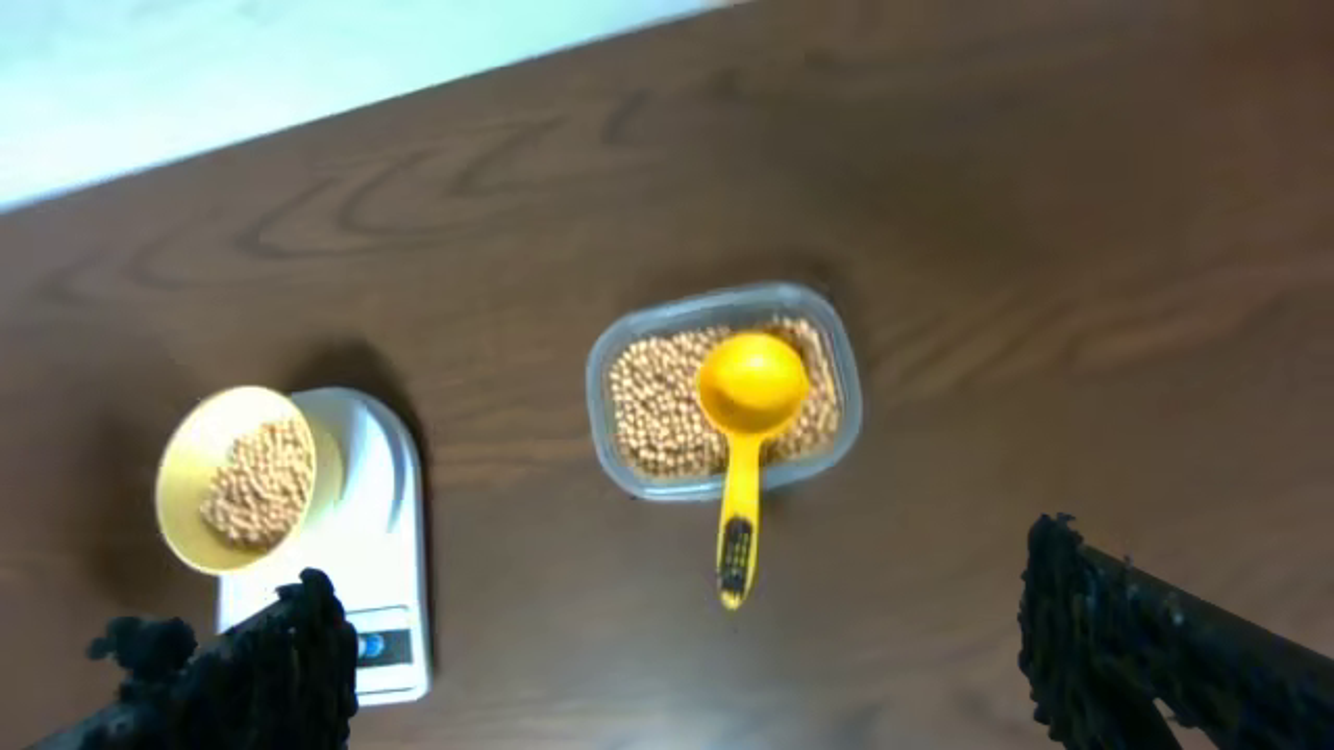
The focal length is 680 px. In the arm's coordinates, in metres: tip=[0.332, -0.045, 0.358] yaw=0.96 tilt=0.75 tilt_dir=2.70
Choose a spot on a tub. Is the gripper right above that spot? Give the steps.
Tub: at (657, 417)
Where the gripper would land: (741, 595)
Error right in the image ≈ -0.051 m
Error up in the image ≈ 0.106 m
Image right, in the arm's axes = (cos(yaw), sin(yaw)) = (cos(0.96), sin(0.96)) = (0.574, 0.819)
Image up, in the arm's axes = (-sin(yaw), cos(yaw)) = (-0.819, 0.574)
Move = error right × image right + error up × image up = -0.051 × (0.574, 0.819) + 0.106 × (-0.819, 0.574) = (-0.116, 0.019) m
New position = tip + move = (0.332, -0.045) + (-0.116, 0.019) = (0.216, -0.026) m
Distance to move = √((-0.116)² + 0.019²) = 0.118 m
Lined up (within 0.02 m)? 0.118 ≥ 0.02, so no
